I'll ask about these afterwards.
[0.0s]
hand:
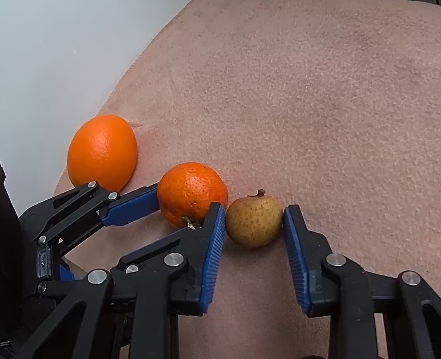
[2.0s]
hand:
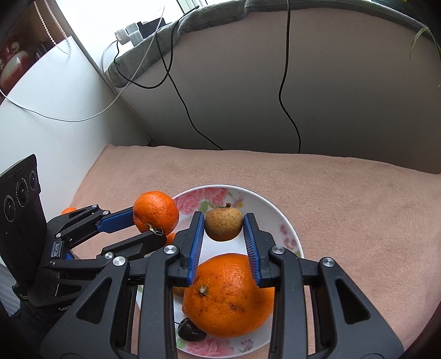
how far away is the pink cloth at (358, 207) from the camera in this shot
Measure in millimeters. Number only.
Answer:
135
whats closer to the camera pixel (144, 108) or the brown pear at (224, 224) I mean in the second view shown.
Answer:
brown pear at (224, 224)
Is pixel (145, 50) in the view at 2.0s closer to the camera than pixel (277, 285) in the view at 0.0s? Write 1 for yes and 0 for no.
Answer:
0
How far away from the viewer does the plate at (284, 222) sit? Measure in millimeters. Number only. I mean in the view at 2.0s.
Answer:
132
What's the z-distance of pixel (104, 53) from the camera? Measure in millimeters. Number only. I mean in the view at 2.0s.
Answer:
328
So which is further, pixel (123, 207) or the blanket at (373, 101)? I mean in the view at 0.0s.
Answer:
pixel (123, 207)
